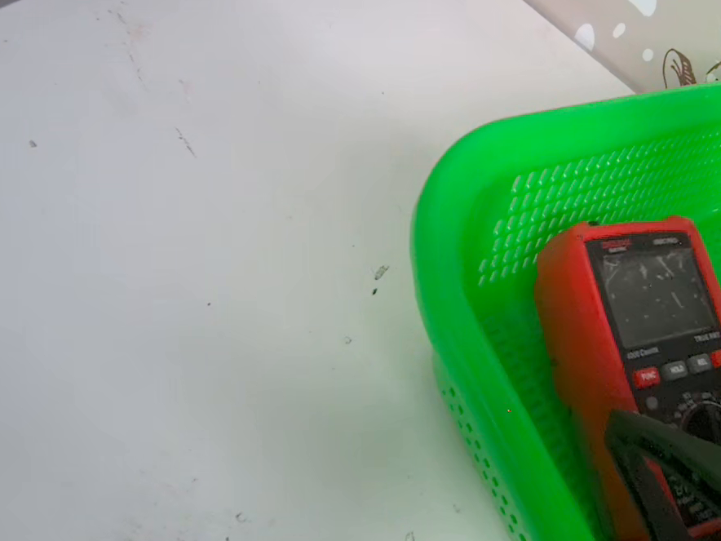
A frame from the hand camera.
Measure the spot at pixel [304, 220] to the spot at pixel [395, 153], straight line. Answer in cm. 6.8 cm
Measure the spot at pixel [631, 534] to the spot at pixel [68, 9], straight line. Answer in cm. 34.0 cm
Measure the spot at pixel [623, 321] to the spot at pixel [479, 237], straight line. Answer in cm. 7.2 cm
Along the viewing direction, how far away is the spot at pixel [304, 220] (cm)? 28.3 cm
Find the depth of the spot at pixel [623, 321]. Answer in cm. 21.6 cm
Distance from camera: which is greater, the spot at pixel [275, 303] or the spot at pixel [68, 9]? the spot at pixel [68, 9]
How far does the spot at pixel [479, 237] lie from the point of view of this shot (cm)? 21.7 cm
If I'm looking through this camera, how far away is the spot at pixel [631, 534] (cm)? 19.6 cm
